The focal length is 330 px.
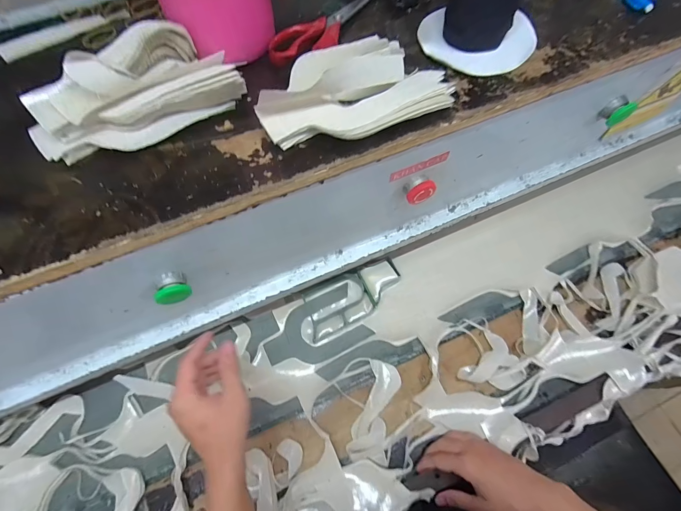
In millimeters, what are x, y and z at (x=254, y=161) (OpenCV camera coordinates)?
(-86, -95, 333)

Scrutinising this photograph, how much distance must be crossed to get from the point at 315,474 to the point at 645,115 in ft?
2.624

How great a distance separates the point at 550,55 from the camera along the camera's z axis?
38.6 cm

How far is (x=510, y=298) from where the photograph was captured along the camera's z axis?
57.9 cm

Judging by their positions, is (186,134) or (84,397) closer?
(186,134)

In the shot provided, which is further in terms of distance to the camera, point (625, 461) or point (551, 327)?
point (625, 461)

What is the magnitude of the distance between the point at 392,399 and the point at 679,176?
2.611 feet

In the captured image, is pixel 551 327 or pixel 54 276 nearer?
pixel 54 276

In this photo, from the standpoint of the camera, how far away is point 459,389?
0.535 meters

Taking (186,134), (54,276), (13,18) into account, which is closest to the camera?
(54,276)

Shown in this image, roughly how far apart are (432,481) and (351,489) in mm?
116

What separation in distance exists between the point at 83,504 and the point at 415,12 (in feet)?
2.745

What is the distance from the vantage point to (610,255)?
2.028ft

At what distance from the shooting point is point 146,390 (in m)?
0.538

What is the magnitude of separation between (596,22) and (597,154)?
0.260 metres

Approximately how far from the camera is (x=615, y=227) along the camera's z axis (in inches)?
24.35

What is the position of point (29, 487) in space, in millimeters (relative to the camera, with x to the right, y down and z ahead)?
(-463, 345, 493)

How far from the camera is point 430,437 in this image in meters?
0.511

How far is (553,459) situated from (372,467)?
1300mm

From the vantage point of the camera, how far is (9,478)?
0.498 meters

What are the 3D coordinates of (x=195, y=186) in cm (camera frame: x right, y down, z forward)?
(-14.0, -6.7, 32.1)

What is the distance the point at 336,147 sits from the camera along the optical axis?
0.336 m

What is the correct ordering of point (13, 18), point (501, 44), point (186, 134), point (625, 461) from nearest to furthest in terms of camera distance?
point (186, 134), point (501, 44), point (13, 18), point (625, 461)
